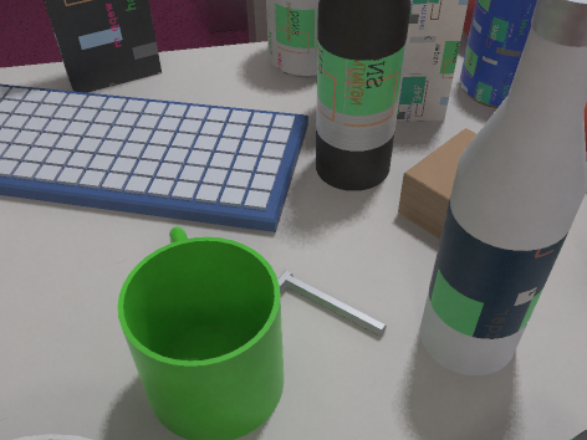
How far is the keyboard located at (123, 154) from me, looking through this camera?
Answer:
Close to 0.53 metres.
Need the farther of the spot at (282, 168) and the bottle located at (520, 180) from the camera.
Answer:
The spot at (282, 168) is deeper.
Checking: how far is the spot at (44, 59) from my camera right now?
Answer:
Depth: 2.37 metres.
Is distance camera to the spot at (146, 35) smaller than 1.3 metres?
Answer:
Yep.
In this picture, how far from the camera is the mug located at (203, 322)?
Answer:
0.42 metres, roughly.
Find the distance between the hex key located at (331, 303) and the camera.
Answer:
Close to 0.43 metres.
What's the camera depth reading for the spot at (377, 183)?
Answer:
It's about 0.52 metres away.
